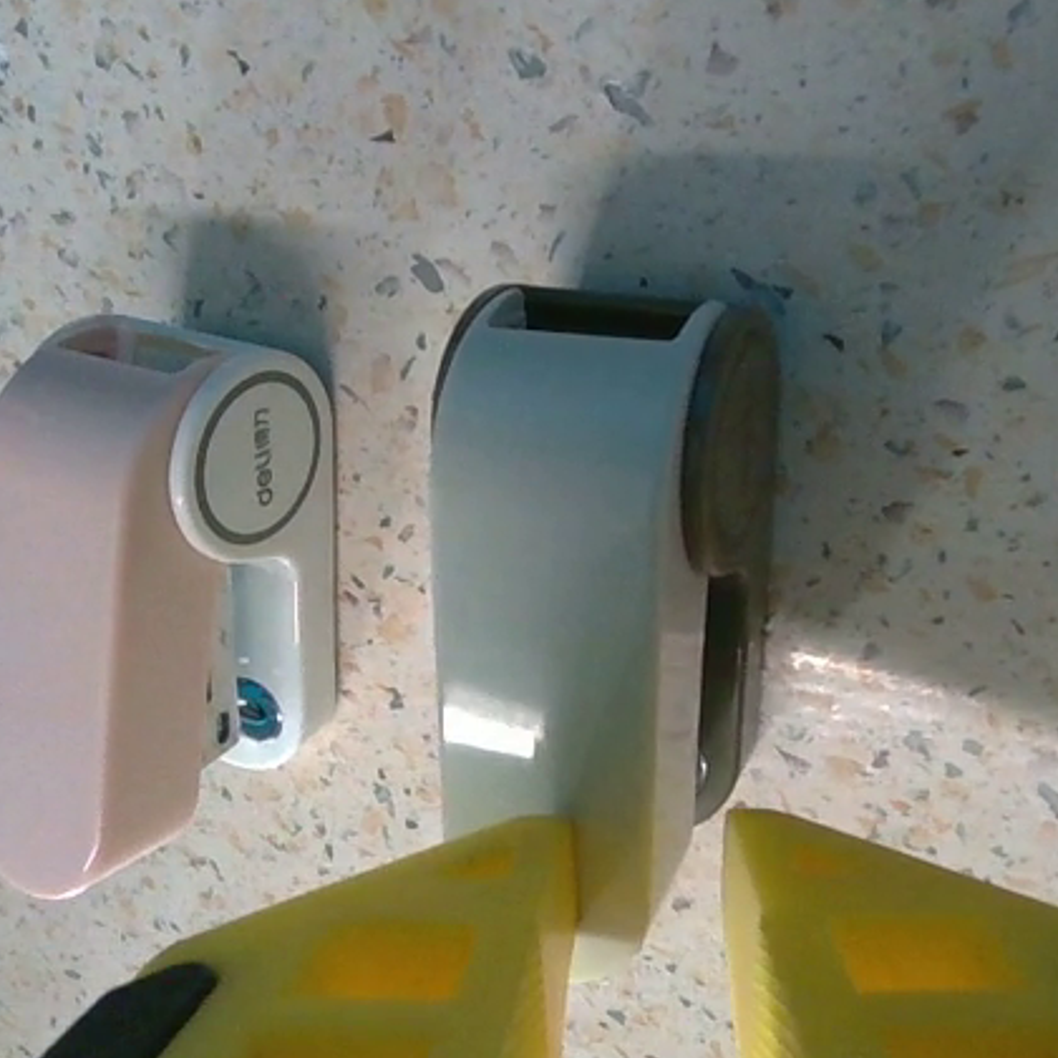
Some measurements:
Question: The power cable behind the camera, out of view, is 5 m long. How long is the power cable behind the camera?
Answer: 5 m

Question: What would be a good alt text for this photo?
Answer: Yellow gripper fingers close in on a pale stapler beside a pink one on a speckled surface.

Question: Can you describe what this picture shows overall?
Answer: Two small staplers, one pink and one pale whitish-green, sit side by side on a speckled stone-like surface. Yellow gripper fingers reach in from the bottom edge, with one on either side of the paler stapler's front end. Light from one side casts shadows across the surface.

Question: What does the white stapler at (565,608) measure lengthwise? Measure in cm.
Answer: roughly 6.7 centimetres

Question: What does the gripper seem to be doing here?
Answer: Apparently reaching to grasp a stapler

Question: Compare the white stapler at (565,608) with the pink mini stapler at (89,633): which one is closer to the camera?
Answer: the white stapler

